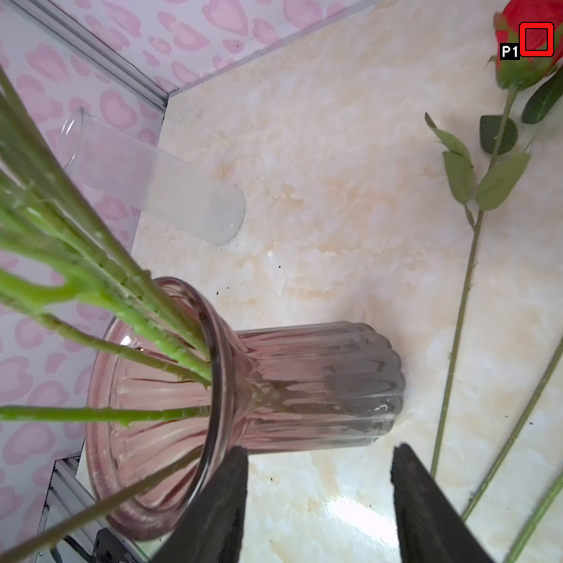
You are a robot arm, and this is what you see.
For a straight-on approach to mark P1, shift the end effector 0.17 m right and 0.14 m up.
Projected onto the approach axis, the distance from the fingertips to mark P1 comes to 0.23 m.
